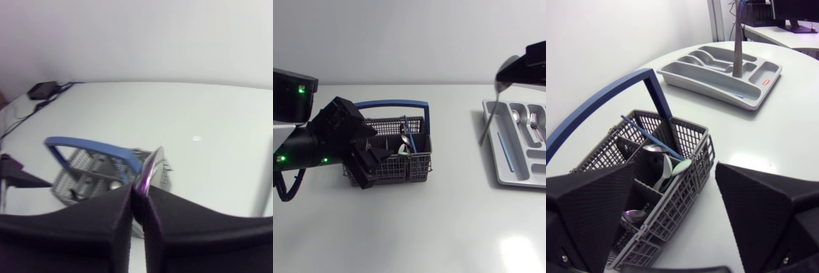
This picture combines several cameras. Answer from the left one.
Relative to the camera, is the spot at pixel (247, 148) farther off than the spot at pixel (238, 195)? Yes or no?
yes
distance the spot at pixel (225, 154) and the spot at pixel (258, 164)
approximately 0.088 m
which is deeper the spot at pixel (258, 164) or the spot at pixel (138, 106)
the spot at pixel (138, 106)
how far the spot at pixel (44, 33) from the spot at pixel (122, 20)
approximately 0.506 m
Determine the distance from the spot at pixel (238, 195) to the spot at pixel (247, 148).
approximately 0.133 m
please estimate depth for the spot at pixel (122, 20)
approximately 0.665 m
